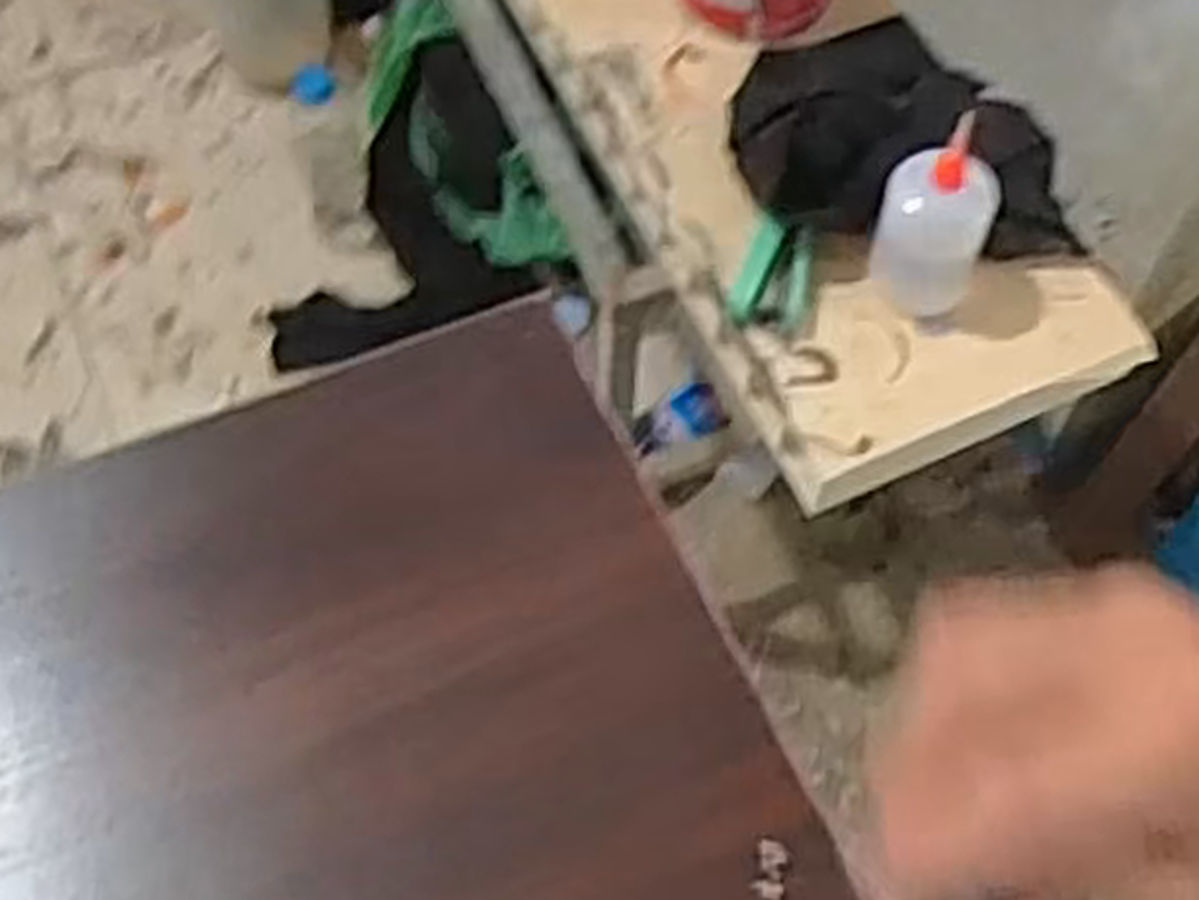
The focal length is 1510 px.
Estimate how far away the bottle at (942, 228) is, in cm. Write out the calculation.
Opposite edges: (974, 109), (900, 311)
Actual size: about 11.5 cm
Size in pixels = sqrt((974 - 900)^2 + (311 - 109)^2) = 215 px
Distance = focal length * actual size / size in pixels = 1510 * 11.5 / 215 = 80.8 cm
